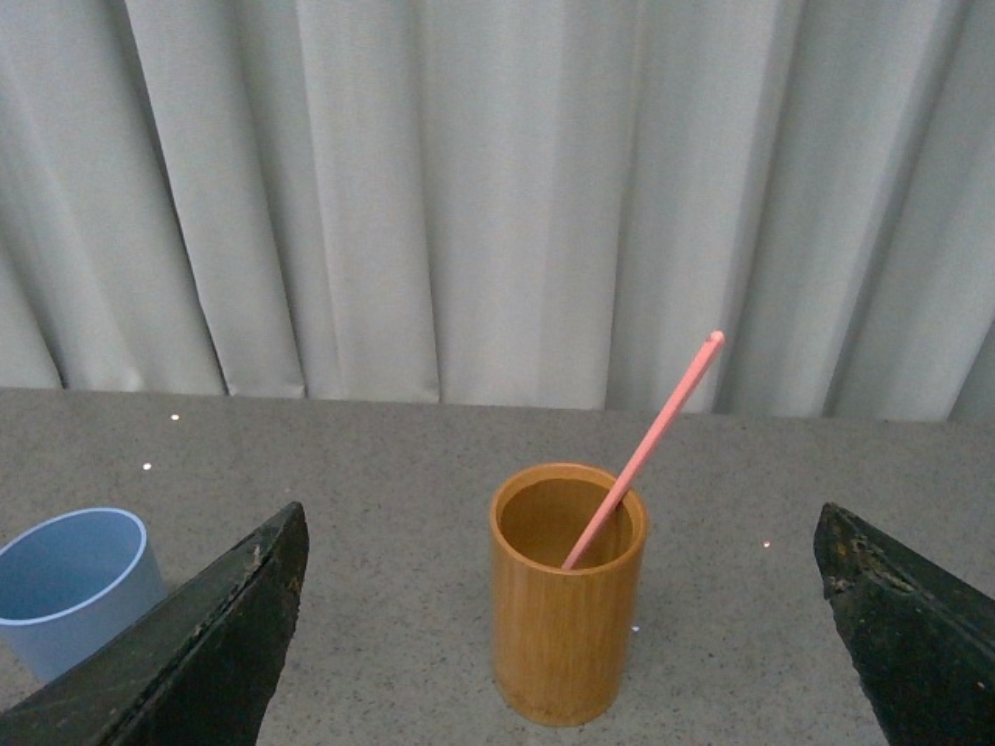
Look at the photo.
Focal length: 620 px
How far ahead, along the approach direction, is the salmon-pink chopstick from the gripper fingers in centimeters? approx. 18.8 cm
How far is the wooden holder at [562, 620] displaced vertically from the end effector's aim, in the end effector frame in centimeters? down by 17.9 cm
How far is the salmon-pink chopstick laterally from where the fingertips are in centimeters? right by 9.6 cm
Should you shift left or right to be lined up with the wooden holder? right
Project the fingertip-to-wooden holder vector onto the approach axis: how long is it in centimeters? approx. 12.3 cm
